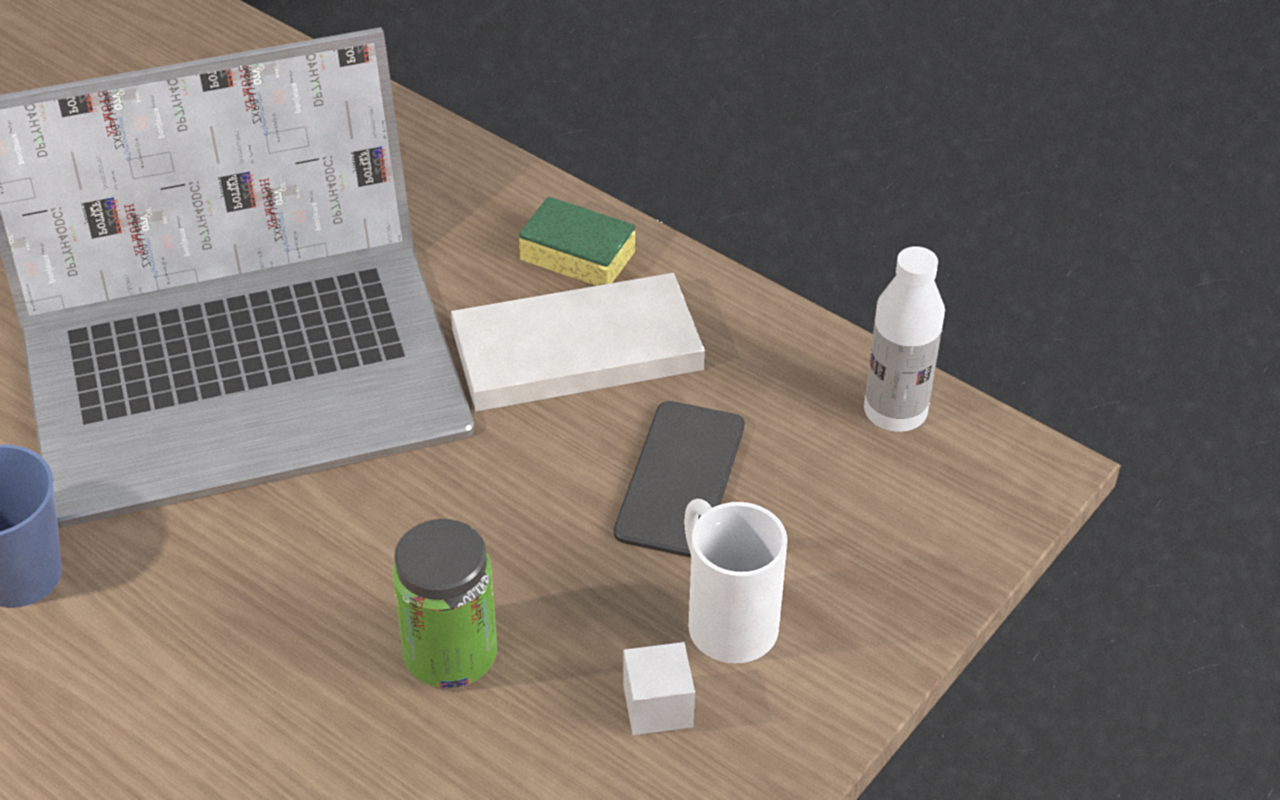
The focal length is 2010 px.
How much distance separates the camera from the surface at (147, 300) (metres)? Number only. 1.7
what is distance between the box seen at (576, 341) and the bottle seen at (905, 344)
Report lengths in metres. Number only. 0.3
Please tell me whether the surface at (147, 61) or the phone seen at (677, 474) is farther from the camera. surface at (147, 61)
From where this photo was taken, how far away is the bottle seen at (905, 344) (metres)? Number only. 1.6
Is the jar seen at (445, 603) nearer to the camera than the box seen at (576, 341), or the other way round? jar
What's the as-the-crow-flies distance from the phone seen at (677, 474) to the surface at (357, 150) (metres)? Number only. 0.4
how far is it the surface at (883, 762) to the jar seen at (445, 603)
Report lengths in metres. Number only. 0.3
